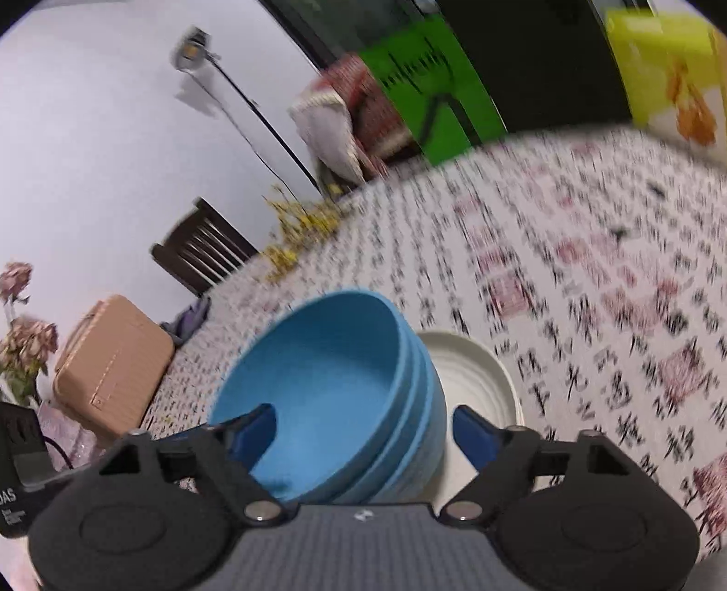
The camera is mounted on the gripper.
[request] What is the true 3D distance from the plate @ (x=475, y=370) to the surface at (x=563, y=304)? Report lengths in meters. Answer in JSON.
[reply] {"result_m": 0.112}
[request] The plate @ (x=475, y=370) and the surface at (x=144, y=266): which of them is farther from the lens? Answer in JSON.
[reply] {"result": "surface at (x=144, y=266)"}
[request] Say whether the surface at (x=138, y=165) is located less than 0.5 m from the camera that shot this. Answer in JSON.
[reply] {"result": false}
[request] Depth-wise, the surface at (x=396, y=262) or the surface at (x=563, y=304): which comes first? Answer in JSON.
[reply] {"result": "surface at (x=563, y=304)"}
[request] The surface at (x=487, y=78) and the surface at (x=194, y=66): which of them is farther from the lens? Answer in JSON.
[reply] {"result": "surface at (x=194, y=66)"}
